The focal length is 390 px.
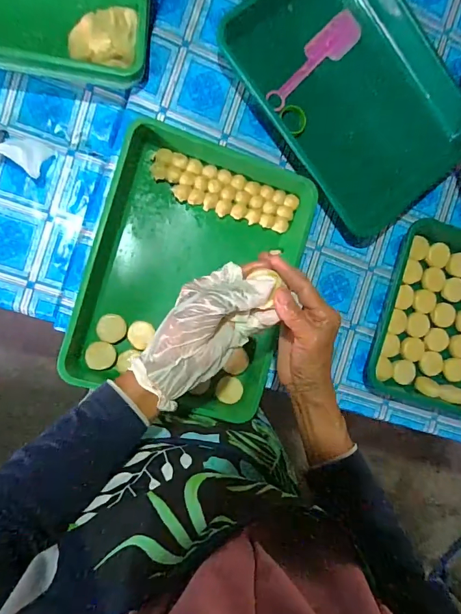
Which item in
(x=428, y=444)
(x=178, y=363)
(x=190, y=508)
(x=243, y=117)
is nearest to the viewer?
(x=190, y=508)

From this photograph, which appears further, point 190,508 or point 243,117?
point 243,117

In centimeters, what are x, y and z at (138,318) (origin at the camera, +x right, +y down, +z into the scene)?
(-13.2, 1.7, 55.1)

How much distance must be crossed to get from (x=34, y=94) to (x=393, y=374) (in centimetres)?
66.7

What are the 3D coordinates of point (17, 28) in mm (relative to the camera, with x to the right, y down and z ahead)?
(-289, -379, 542)

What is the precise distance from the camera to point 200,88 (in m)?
0.561

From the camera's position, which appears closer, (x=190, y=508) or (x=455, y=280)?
(x=190, y=508)

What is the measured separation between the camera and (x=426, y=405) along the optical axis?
62.4 centimetres

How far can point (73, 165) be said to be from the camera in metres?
0.564

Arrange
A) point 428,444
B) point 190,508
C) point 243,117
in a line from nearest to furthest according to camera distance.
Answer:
point 190,508
point 243,117
point 428,444

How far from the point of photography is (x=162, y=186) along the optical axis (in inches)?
21.54

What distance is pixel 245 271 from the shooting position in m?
0.408

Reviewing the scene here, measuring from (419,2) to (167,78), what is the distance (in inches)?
16.57

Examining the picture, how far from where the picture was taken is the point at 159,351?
0.364 meters

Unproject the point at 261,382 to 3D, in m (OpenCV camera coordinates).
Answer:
(0.044, 0.106, 0.537)

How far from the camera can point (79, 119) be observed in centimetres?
56.8

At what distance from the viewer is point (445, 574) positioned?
147.1 cm

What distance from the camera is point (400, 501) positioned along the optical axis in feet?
4.845

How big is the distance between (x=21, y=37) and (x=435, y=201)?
2.150ft

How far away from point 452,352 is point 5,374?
116.7cm

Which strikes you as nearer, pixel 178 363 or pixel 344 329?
pixel 178 363

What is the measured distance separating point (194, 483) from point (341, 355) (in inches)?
15.15

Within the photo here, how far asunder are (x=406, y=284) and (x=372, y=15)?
1.341 feet
